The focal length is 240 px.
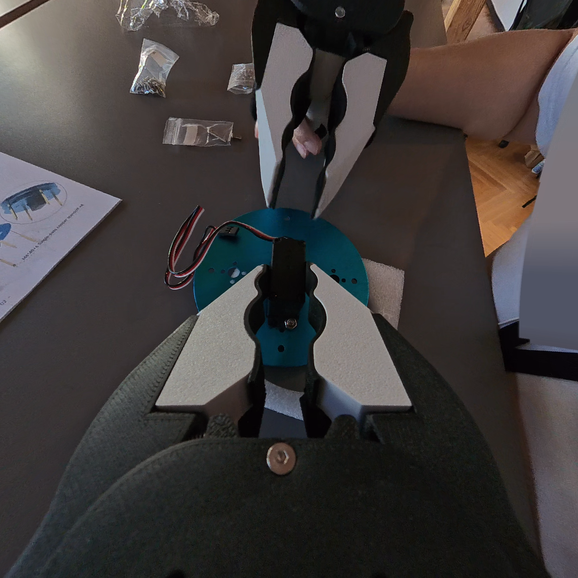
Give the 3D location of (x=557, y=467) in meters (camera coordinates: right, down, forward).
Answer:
(0.152, 0.101, 0.137)

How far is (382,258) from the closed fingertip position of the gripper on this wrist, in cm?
9.2

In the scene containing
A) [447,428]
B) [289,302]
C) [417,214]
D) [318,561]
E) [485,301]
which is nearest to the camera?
[318,561]

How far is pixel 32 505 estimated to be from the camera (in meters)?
0.118

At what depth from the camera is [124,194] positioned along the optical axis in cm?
20.6

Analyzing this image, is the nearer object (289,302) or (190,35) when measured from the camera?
(289,302)

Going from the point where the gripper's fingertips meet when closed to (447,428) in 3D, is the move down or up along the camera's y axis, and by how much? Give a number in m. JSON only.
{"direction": "down", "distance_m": 0.048}

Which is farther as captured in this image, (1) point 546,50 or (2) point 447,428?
(1) point 546,50

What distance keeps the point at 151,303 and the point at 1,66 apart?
354 mm

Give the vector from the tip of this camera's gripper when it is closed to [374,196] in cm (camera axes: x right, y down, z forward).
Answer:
(8.1, -7.4, 7.7)

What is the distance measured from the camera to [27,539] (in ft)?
0.371

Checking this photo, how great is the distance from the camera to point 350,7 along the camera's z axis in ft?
0.461

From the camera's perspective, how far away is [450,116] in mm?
269

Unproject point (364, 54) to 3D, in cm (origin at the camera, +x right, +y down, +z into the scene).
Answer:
(4.5, -14.0, 14.5)

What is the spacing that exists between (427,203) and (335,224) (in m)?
0.097

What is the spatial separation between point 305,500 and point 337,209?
21.1 cm

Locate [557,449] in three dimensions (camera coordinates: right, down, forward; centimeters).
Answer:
(15.5, 9.3, 14.0)

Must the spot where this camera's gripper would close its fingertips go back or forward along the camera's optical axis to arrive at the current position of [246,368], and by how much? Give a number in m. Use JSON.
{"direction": "back", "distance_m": 0.079}

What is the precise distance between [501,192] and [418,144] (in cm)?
245.1

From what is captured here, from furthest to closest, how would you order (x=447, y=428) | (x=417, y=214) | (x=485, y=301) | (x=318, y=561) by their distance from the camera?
(x=417, y=214) > (x=485, y=301) > (x=447, y=428) > (x=318, y=561)

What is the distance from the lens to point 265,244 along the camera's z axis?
17.8 centimetres

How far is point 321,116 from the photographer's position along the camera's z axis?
207 millimetres

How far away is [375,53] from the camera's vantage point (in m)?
0.145

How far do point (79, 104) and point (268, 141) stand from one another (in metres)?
0.256

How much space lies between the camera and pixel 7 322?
15.4cm

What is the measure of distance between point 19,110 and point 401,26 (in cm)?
34.7

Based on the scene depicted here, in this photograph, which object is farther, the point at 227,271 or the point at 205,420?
the point at 227,271
